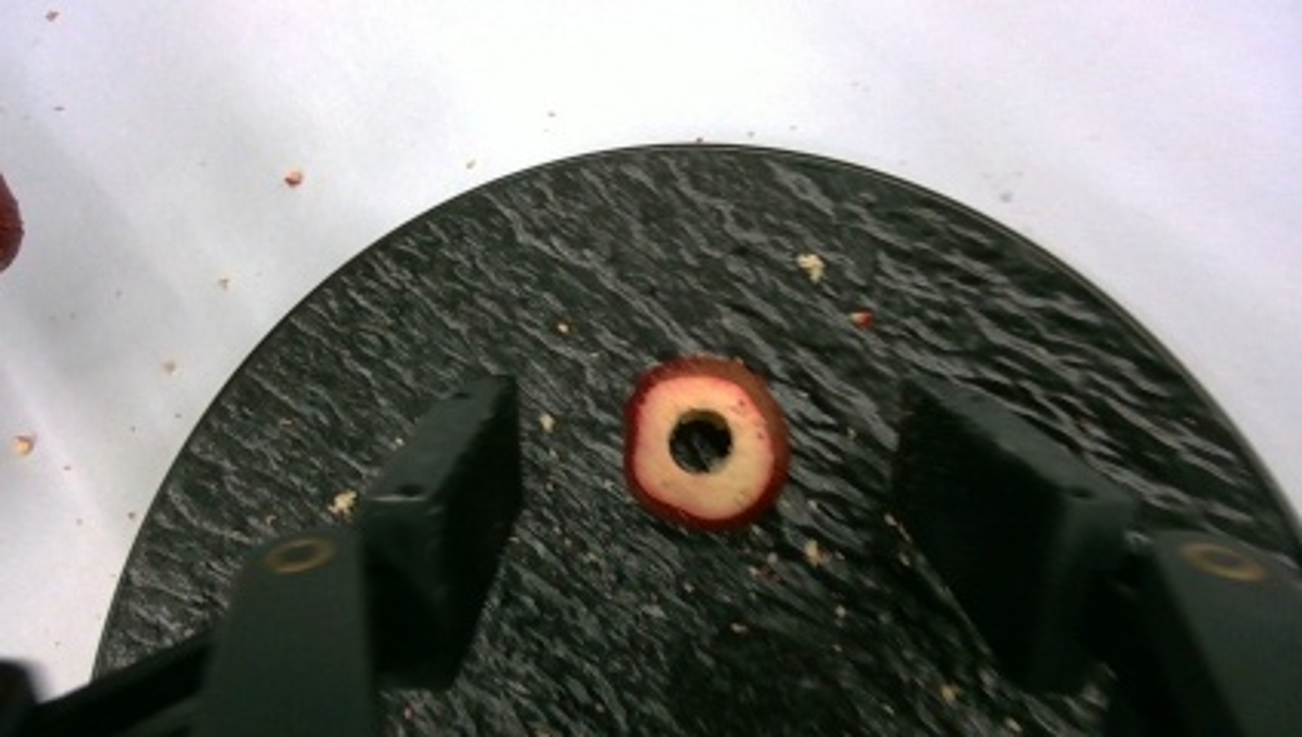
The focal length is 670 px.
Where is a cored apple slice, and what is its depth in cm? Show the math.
Location: (707, 446)
Edges: (706, 357), (706, 526)
Span in pixels = 526 - 357 = 169 px
True span ~ 2.8 cm
Distance from the camera = focal length * true span / span in pixels = 670 * 2.8 / 169 = 11.1 cm
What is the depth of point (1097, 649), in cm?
6.5
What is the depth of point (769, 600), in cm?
12.3
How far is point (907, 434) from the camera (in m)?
0.096
